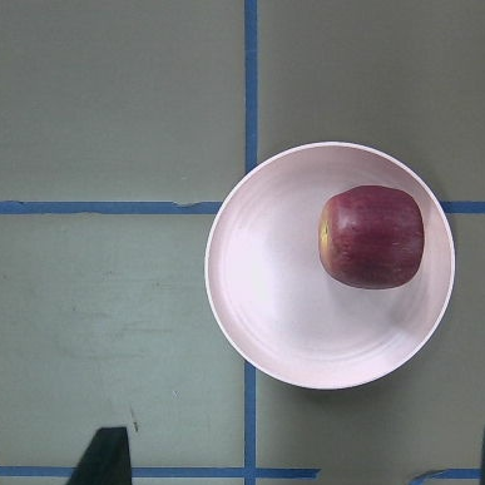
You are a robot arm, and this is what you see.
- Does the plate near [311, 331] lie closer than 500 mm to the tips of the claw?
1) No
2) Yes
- 2
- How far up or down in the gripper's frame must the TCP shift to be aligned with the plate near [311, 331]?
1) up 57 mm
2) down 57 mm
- 2
